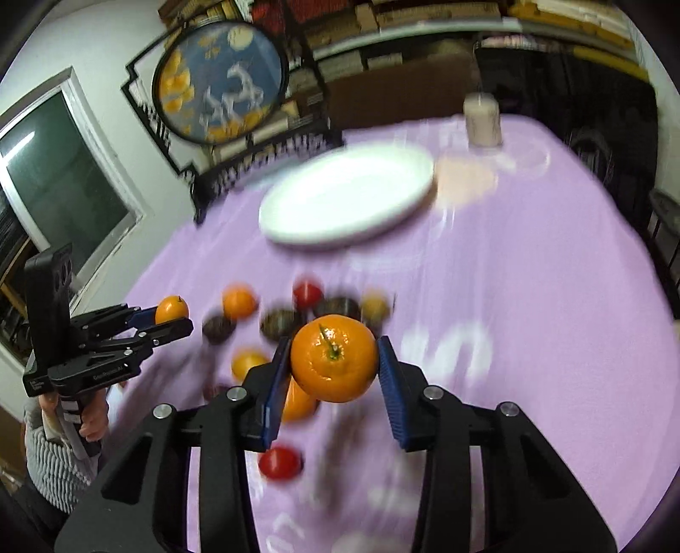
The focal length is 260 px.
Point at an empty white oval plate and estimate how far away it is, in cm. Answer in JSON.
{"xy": [347, 200], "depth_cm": 36.5}
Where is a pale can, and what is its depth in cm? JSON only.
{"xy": [483, 119], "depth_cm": 31.7}
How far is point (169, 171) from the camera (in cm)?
119.4
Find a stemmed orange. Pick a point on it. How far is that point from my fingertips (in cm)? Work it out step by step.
Where the fingertips would meet: at (338, 350), depth ≈ 12.9 cm
Stemmed orange: at (334, 366), depth ≈ 9.9 cm
Forward = object depth - fingertip depth = 9.9 - 12.9 = -3.0 cm
Right of the fingertips ≈ -0.2 cm
Down from the fingertips ≈ -0.2 cm
Distance = √(forward² + right² + down²) = √((-3.0)² + (-0.2)² + (-0.2)²) = 3.0 cm
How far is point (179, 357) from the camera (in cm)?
27.2
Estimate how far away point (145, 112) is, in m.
0.379
